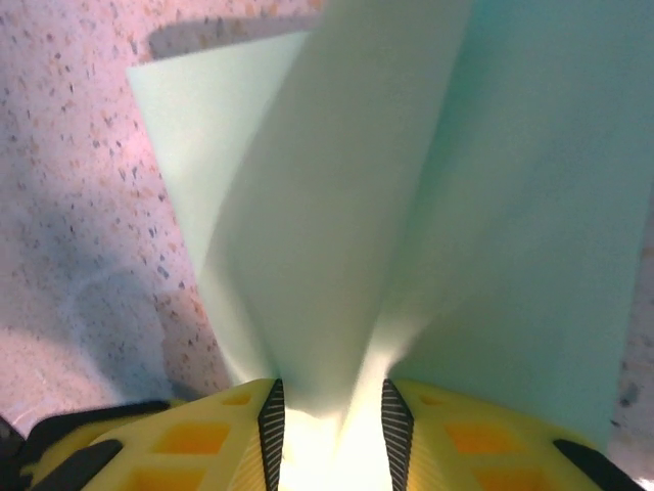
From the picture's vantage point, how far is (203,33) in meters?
0.08

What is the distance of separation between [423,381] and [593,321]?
1.41 inches

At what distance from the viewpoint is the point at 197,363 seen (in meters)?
0.13

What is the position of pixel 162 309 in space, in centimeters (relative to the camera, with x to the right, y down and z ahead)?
(-5.3, 1.9, 12.8)

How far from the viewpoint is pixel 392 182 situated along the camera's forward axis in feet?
0.23

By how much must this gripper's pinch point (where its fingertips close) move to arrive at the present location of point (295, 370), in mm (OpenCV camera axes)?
(-10, -2, 14)

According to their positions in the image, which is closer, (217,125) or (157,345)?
(217,125)

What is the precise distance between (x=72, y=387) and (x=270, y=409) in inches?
7.04

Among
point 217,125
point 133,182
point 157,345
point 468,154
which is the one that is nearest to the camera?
point 468,154

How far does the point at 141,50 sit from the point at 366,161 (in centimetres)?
5.8

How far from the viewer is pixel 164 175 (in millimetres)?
102

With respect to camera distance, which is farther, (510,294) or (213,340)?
(213,340)

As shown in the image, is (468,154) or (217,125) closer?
(468,154)

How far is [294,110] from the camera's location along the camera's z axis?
0.07m

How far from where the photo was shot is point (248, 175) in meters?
0.09

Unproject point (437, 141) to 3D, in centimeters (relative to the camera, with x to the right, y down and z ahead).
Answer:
(1.8, -1.8, 6.5)

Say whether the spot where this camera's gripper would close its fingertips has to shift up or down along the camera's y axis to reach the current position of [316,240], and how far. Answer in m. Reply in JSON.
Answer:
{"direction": "up", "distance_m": 0.036}

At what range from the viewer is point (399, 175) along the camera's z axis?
71 mm

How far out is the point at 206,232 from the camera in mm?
102

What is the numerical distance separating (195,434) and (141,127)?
0.07 m

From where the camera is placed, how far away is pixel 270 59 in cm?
7.4

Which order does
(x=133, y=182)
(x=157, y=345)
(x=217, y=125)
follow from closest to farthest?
(x=217, y=125) < (x=133, y=182) < (x=157, y=345)

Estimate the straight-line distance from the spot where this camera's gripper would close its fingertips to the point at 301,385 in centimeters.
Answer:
1.7

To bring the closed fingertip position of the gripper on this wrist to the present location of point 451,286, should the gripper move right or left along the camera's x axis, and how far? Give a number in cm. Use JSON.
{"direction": "right", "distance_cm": 2.1}

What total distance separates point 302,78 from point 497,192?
0.129ft

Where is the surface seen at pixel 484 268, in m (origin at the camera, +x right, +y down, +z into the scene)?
(0.027, 0.003, 0.070)

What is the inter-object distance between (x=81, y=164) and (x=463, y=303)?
11.3cm
